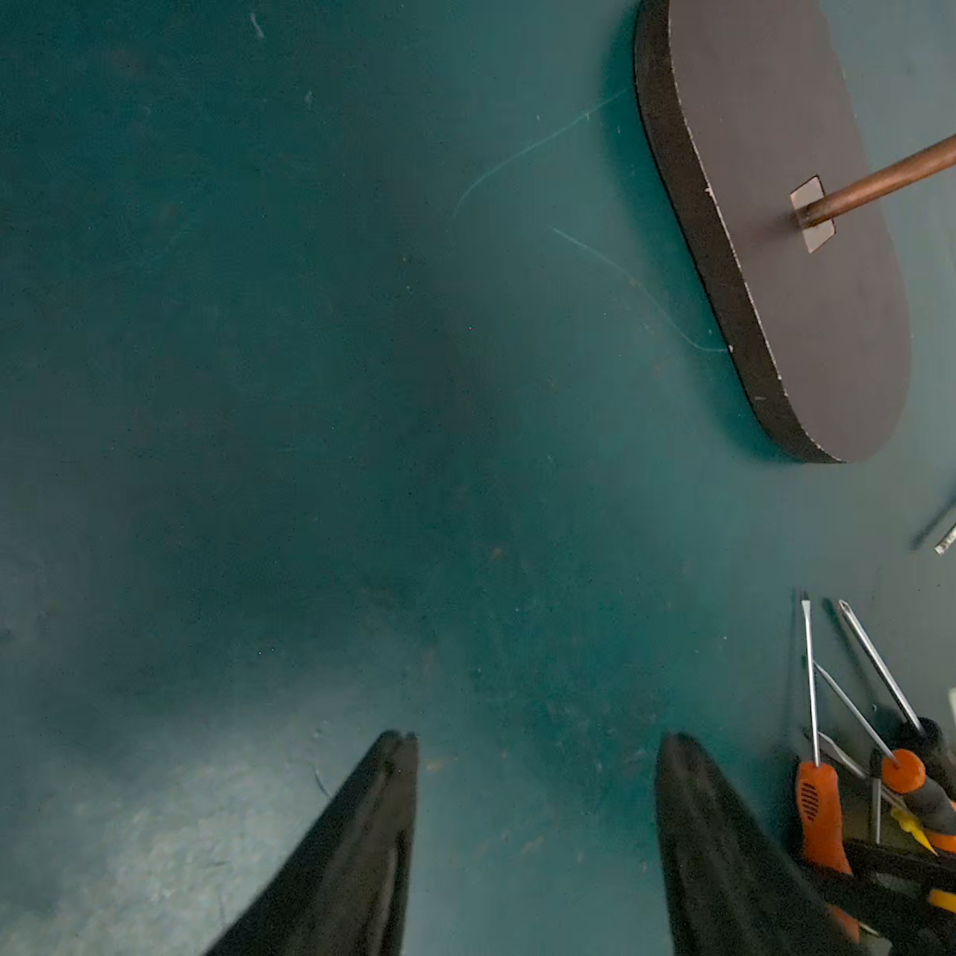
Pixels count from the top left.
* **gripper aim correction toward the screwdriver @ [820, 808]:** 12.5 cm right and 14.6 cm down
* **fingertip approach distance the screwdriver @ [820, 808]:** 8.5 cm
